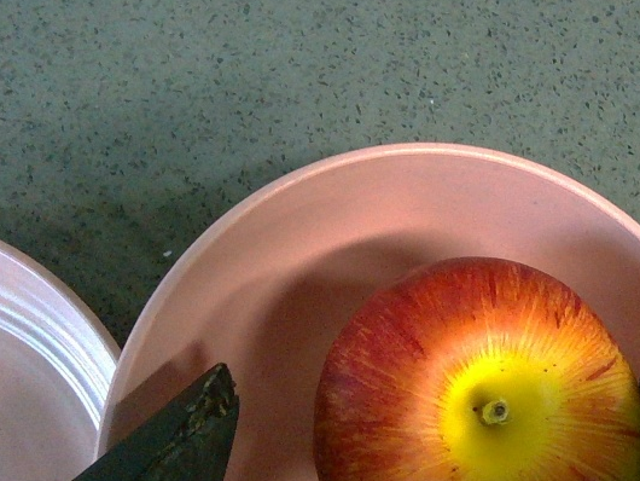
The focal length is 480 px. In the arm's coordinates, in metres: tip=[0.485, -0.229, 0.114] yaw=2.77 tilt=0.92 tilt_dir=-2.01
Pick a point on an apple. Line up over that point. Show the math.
Apple: at (478, 412)
Spot straight below the gripper: (425, 370)
Offset right in the image ≈ 0.007 m
Offset up in the image ≈ -0.009 m
Image right, in the arm's axes = (cos(yaw), sin(yaw)) = (cos(2.77), sin(2.77)) = (-0.932, 0.363)
Image up, in the arm's axes = (-sin(yaw), cos(yaw)) = (-0.363, -0.932)
Move = offset right × image right + offset up × image up = 0.007 × (-0.932, 0.363) + (-0.009) × (-0.363, -0.932) = (-0.003, 0.011) m
Goal = tip + move = (0.485, -0.229) + (-0.003, 0.011) = (0.482, -0.218) m
Distance to move = √((-0.003)² + 0.011²) = 0.011 m
Lined up already (within 0.02 m)? 0.011 < 0.02, so yes
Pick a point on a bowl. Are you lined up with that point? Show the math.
Bowl: at (256, 299)
Spot straight below the gripper: (425, 370)
Offset right in the image ≈ -0.039 m
Offset up in the image ≈ 0.021 m
Image right, in the arm's axes = (cos(yaw), sin(yaw)) = (cos(2.77), sin(2.77)) = (-0.932, 0.363)
Image up, in the arm's axes = (-sin(yaw), cos(yaw)) = (-0.363, -0.932)
Move = offset right × image right + offset up × image up = -0.039 × (-0.932, 0.363) + 0.021 × (-0.363, -0.932) = (0.029, -0.034) m
Goal = tip + move = (0.485, -0.229) + (0.029, -0.034) = (0.514, -0.263) m
Distance to move = √(0.029² + (-0.034)²) = 0.045 m
Lined up (within 0.02 m)? 0.045 ≥ 0.02, so no
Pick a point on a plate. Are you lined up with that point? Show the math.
Plate: at (58, 353)
Spot straight below the gripper: (425, 370)
Offset right in the image ≈ -0.094 m
Offset up in the image ≈ 0.009 m
Image right, in the arm's axes = (cos(yaw), sin(yaw)) = (cos(2.77), sin(2.77)) = (-0.932, 0.363)
Image up, in the arm's axes = (-sin(yaw), cos(yaw)) = (-0.363, -0.932)
Move = offset right × image right + offset up × image up = -0.094 × (-0.932, 0.363) + 0.009 × (-0.363, -0.932) = (0.084, -0.043) m
Goal = tip + move = (0.485, -0.229) + (0.084, -0.043) = (0.569, -0.272) m
Distance to move = √(0.084² + (-0.043)²) = 0.094 m
Lined up (within 0.02 m)? 0.094 ≥ 0.02, so no
